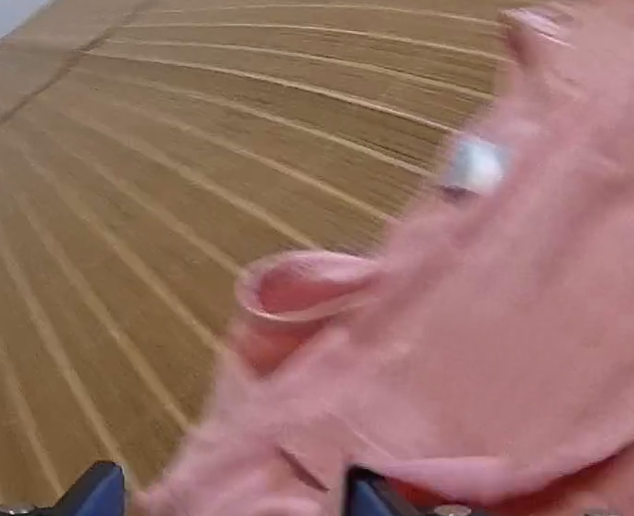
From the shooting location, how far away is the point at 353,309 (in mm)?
233

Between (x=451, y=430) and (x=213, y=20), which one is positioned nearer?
(x=451, y=430)

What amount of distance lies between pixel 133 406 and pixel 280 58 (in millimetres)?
273

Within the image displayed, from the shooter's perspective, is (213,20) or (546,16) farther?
(213,20)

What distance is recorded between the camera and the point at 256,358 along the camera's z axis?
0.234 meters

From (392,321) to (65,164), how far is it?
366mm

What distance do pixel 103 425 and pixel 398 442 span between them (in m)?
0.133

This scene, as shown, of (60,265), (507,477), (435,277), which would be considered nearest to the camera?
(507,477)

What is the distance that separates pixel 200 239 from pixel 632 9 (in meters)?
0.238

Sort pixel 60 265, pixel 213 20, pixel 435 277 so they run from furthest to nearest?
1. pixel 213 20
2. pixel 60 265
3. pixel 435 277

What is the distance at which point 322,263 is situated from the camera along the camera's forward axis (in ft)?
0.808

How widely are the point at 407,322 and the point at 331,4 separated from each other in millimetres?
331

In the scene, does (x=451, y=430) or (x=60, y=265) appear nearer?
(x=451, y=430)

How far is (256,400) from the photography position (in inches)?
8.72

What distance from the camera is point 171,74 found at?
1.742 ft

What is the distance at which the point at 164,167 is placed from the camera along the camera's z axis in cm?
40.8

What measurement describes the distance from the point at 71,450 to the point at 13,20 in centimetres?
155.6

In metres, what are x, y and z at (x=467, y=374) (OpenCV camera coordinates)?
(0.046, 0.034, 0.201)

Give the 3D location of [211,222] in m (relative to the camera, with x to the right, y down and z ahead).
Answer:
(-0.052, -0.018, 0.337)

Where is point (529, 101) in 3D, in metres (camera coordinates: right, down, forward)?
(0.090, -0.067, 0.275)

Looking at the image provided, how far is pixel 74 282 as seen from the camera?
360mm

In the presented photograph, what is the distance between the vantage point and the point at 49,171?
1.684 ft

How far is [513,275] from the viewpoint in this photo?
218 millimetres
